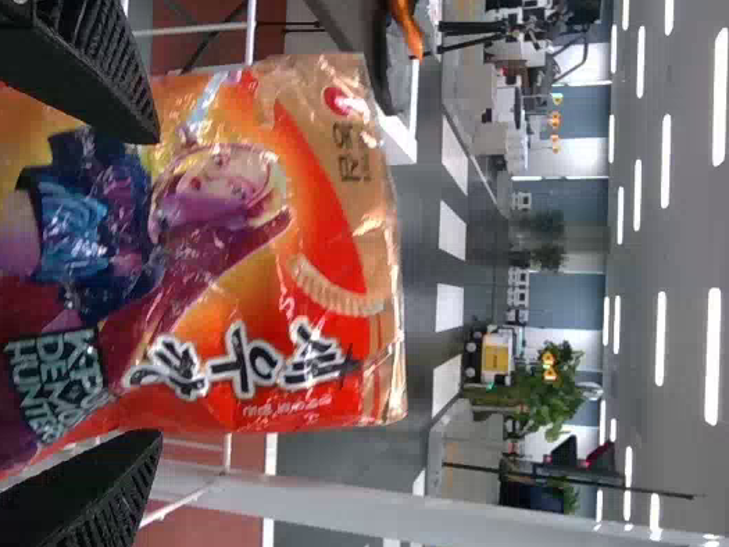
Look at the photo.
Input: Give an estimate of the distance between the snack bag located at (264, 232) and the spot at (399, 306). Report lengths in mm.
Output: 74
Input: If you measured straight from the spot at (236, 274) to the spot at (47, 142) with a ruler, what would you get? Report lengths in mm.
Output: 79
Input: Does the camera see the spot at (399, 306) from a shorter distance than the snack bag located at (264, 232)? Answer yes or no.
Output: no
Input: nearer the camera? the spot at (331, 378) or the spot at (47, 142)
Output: spot at (47, 142)
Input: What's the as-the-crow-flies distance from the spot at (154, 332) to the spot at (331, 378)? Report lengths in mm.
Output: 74
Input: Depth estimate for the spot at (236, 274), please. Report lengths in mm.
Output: 215
